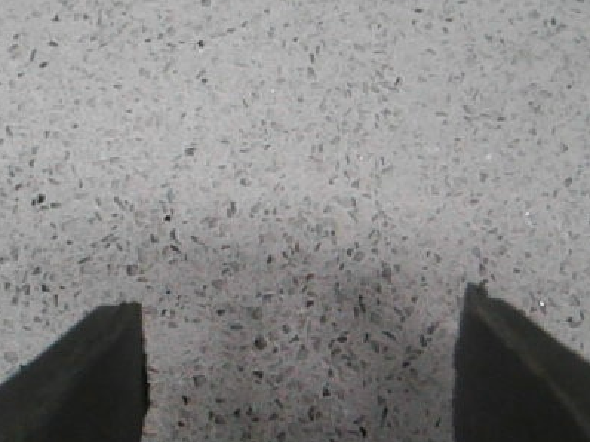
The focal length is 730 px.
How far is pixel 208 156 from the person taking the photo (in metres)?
0.20

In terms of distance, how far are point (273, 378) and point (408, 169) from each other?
66 mm

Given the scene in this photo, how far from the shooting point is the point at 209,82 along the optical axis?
20.1cm

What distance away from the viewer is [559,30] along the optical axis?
0.21m

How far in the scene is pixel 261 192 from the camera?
0.634ft

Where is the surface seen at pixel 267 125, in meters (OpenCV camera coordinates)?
(-0.008, -0.026, 0.199)

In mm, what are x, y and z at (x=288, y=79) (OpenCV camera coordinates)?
(-2, -40, 203)

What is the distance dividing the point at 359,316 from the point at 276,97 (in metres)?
0.06

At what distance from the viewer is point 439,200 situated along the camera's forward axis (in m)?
0.20

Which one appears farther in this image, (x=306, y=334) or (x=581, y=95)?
(x=581, y=95)

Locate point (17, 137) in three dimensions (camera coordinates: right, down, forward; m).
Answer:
(-0.074, -0.022, 0.193)

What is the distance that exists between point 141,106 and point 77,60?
0.074ft

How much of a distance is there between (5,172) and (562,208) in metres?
0.15

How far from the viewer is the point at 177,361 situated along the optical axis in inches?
7.07

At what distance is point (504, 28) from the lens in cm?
21.3

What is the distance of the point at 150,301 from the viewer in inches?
7.21

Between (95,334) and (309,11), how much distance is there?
134 mm

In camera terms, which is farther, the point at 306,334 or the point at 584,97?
the point at 584,97

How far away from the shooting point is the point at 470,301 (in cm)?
11.6

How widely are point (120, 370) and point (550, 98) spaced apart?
152 mm
